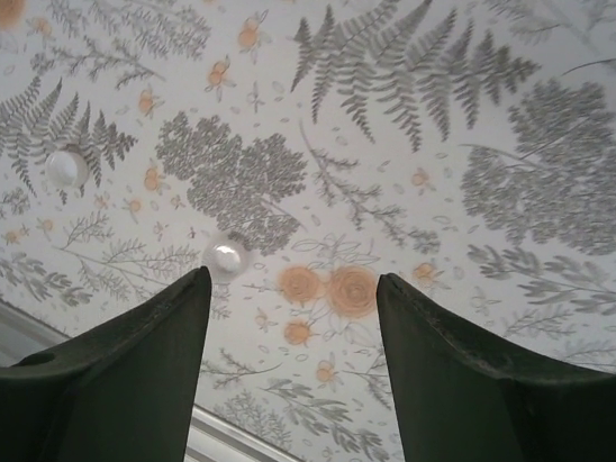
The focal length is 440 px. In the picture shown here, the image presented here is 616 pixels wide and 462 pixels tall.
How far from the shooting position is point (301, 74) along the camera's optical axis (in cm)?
30.7

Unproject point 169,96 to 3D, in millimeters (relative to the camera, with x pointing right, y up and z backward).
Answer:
(-105, 102, -330)

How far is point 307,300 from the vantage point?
33.5 cm

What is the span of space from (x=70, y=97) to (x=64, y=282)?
0.519 feet

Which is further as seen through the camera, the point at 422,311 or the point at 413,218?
the point at 413,218

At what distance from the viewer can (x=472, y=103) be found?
0.287m

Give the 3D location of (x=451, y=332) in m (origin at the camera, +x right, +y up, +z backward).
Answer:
(0.030, -0.021, -0.093)

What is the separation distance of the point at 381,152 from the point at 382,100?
0.035 meters

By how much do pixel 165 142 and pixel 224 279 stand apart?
0.116m

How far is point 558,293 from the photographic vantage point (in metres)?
0.297

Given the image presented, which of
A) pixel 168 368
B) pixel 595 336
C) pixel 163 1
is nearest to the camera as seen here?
pixel 168 368

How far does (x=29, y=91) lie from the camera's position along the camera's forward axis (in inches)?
14.01

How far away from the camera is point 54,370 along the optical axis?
6.4cm

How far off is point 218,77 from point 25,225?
221mm

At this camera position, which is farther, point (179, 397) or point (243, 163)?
point (243, 163)

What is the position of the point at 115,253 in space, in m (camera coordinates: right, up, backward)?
(-0.161, -0.019, -0.365)

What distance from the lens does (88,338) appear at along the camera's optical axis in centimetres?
8.7

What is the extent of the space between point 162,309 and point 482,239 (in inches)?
9.81

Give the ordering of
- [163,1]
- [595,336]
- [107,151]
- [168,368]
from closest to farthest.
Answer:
[168,368]
[595,336]
[163,1]
[107,151]

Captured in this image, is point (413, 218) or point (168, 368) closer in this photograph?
point (168, 368)

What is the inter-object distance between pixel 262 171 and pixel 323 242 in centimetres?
6.9

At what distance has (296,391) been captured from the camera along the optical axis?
1.151ft

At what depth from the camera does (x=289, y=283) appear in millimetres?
336
